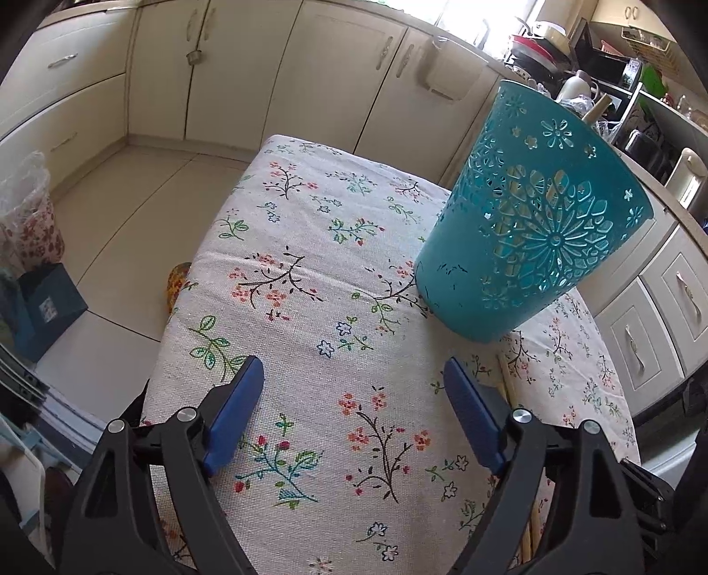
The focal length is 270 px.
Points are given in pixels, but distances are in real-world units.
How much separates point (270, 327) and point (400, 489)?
0.106 m

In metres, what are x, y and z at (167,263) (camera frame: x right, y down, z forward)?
(-0.497, -0.065, 0.606)

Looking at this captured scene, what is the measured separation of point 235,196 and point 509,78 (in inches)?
41.97

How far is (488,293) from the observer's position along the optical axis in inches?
6.06

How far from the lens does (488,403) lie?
0.255 feet

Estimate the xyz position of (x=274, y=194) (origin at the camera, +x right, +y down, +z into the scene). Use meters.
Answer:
(-0.064, -0.077, 0.210)

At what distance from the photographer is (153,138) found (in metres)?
0.852

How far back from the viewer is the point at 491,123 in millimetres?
124

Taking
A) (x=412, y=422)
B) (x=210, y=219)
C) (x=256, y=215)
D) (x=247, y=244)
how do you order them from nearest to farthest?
(x=412, y=422) < (x=247, y=244) < (x=256, y=215) < (x=210, y=219)

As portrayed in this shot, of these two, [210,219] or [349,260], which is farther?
[210,219]

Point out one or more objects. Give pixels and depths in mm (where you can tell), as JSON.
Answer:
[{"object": "floral tablecloth", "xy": [310, 266], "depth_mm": 176}, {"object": "blue box", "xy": [44, 301]}, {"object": "plastic bag", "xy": [27, 221]}, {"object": "teal cut-out basket", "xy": [531, 221], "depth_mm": 115}]

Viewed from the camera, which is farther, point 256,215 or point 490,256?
point 256,215

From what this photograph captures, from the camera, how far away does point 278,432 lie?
10.5cm

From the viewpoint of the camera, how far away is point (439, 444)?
125 mm

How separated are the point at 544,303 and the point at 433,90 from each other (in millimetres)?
931

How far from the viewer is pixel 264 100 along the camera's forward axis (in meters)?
0.800

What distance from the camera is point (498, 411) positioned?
0.242 ft

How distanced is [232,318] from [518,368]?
0.691 ft
